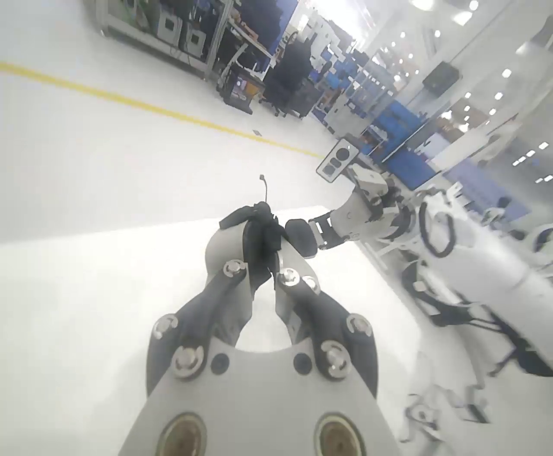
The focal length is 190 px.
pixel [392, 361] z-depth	1.7 feet.
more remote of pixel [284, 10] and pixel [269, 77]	Pixel [269, 77].
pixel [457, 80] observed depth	12.9 feet.
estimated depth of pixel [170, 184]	4.4 feet.
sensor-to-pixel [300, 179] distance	8.1 feet.
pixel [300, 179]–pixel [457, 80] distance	14.6 feet.
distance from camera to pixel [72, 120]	4.0 feet.
